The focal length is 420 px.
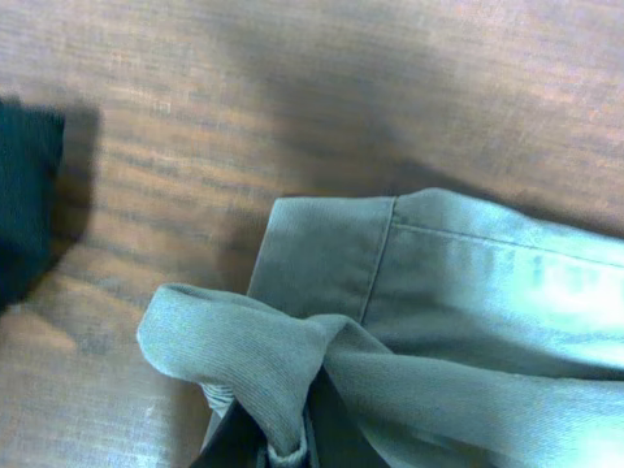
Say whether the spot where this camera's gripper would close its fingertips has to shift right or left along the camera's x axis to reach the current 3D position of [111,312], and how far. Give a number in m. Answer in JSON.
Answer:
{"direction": "left", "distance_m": 0.056}

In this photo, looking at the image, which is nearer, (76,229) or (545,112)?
(76,229)

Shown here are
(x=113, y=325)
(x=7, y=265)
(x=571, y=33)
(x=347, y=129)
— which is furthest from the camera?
(x=571, y=33)

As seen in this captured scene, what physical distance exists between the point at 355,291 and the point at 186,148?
7.6 centimetres

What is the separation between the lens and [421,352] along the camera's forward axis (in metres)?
0.14

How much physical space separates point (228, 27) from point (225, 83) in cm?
2.5

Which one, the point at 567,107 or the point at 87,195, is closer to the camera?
the point at 87,195

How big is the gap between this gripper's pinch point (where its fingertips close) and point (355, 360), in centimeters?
3.7

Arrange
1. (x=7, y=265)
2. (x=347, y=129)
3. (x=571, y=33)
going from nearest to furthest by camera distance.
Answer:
(x=7, y=265) → (x=347, y=129) → (x=571, y=33)

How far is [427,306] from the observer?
5.44 inches

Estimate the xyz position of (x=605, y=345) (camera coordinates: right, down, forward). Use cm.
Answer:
(9.3, 3.6, 14.2)

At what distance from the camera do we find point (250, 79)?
15.6 centimetres

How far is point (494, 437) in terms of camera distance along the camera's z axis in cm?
12.7

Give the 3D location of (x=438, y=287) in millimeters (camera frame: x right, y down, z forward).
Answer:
(40, 17, 139)

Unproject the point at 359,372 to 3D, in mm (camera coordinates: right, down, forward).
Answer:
(14, 40, 124)

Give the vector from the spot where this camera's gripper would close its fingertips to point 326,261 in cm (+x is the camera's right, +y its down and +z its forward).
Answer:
(1.3, -2.5, 4.3)

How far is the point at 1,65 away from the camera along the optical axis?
0.15 meters

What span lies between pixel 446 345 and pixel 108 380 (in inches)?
4.19

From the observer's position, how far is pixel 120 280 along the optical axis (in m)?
0.13

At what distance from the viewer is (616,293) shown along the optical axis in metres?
0.14

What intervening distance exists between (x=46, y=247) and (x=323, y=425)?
95mm

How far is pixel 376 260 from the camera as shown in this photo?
0.455 ft

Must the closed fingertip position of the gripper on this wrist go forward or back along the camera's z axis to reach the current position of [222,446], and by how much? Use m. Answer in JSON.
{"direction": "back", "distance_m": 0.036}

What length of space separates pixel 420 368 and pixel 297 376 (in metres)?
0.06

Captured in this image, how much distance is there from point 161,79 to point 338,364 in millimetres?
118

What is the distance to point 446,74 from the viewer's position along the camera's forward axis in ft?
0.54

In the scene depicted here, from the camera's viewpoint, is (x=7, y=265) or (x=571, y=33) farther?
(x=571, y=33)
